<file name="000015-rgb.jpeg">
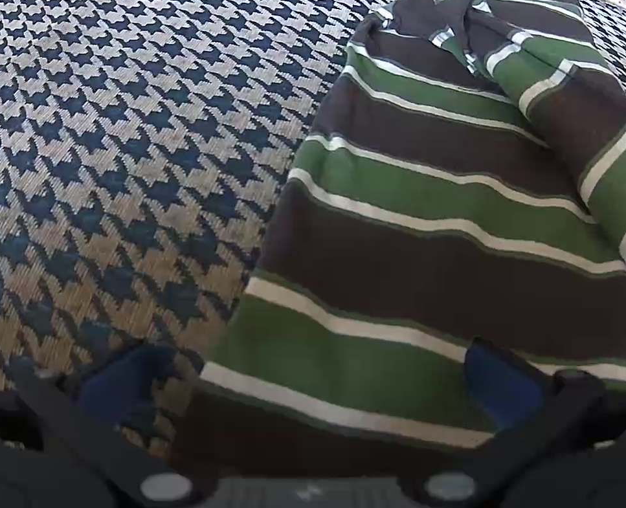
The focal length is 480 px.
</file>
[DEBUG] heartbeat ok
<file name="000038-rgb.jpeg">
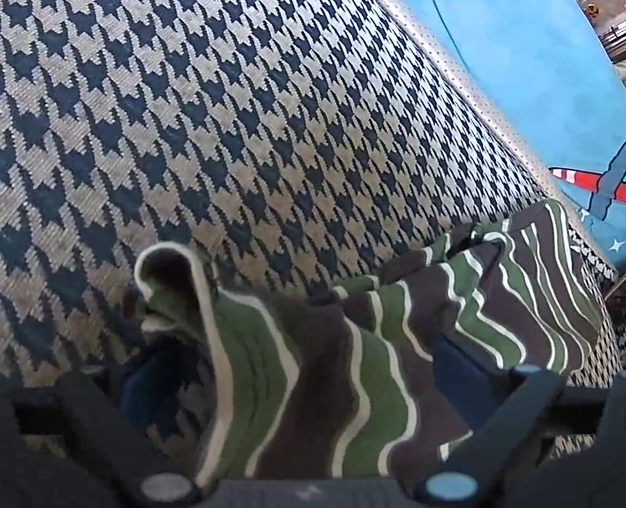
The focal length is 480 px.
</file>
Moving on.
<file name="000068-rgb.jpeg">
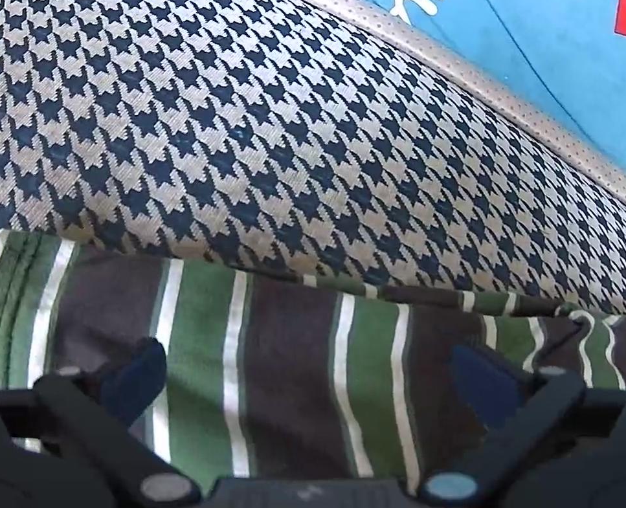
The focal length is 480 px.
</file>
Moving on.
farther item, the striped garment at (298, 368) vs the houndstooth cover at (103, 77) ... the houndstooth cover
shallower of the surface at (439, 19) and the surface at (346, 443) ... the surface at (346, 443)
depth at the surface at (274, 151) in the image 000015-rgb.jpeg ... 214 millimeters
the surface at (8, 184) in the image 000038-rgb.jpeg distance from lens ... 145 millimeters
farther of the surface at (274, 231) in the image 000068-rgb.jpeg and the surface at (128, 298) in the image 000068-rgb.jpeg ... the surface at (274, 231) in the image 000068-rgb.jpeg
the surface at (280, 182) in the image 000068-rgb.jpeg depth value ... 254 millimeters
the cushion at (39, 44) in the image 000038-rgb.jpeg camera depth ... 171 millimeters
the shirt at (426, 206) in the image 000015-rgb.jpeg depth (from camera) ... 197 millimeters
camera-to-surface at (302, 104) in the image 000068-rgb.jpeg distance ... 288 millimeters
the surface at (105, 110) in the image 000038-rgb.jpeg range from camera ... 188 millimeters
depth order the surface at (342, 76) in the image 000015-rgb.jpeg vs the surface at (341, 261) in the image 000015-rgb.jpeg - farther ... the surface at (342, 76) in the image 000015-rgb.jpeg
